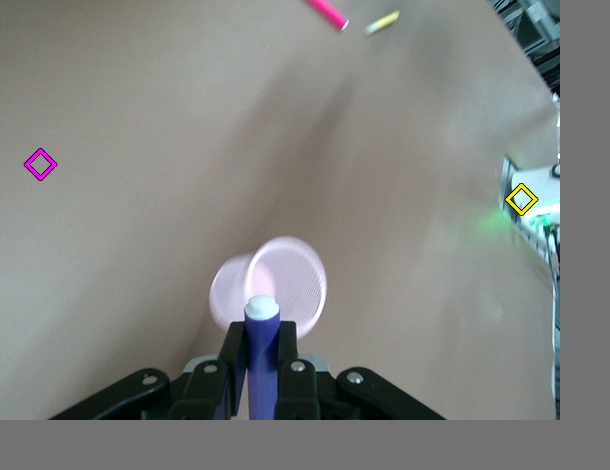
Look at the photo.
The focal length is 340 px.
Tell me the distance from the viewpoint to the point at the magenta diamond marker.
Approximately 324 mm.

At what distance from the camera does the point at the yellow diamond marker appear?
819 mm.

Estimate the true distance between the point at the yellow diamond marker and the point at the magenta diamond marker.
I get 953 mm.

